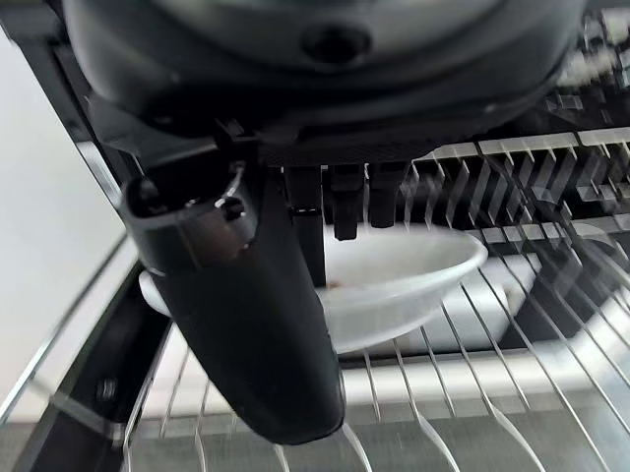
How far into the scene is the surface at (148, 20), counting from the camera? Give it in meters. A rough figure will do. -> The camera is 0.04 meters from the surface at (148, 20).
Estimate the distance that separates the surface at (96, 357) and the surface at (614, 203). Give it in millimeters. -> ~443 millimeters
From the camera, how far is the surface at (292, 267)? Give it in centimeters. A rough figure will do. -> About 7 centimeters.
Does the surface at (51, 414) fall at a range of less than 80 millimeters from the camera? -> No
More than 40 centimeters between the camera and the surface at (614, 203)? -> No
